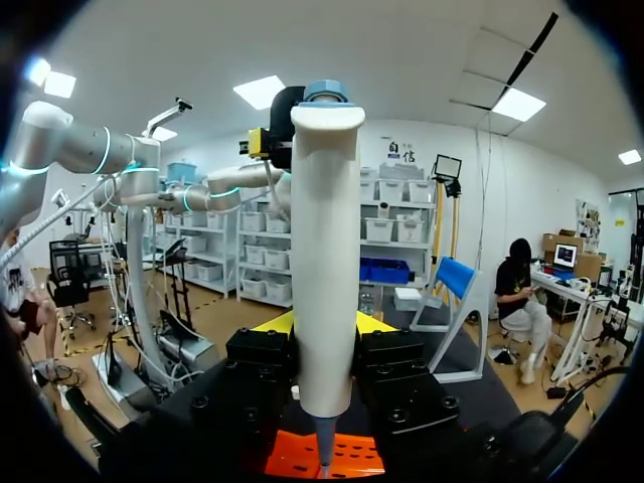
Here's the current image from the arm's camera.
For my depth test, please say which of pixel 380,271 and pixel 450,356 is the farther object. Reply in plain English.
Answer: Pixel 380,271, I'd say.
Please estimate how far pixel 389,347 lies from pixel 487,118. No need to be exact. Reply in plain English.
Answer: It comes to 10 ft.
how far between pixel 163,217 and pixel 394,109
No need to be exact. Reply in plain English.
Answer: Somewhere around 14 ft.
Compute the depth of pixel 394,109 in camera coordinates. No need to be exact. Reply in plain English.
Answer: Somewhere near 8 ft.
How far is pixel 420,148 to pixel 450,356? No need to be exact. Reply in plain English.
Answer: About 9 ft apart.
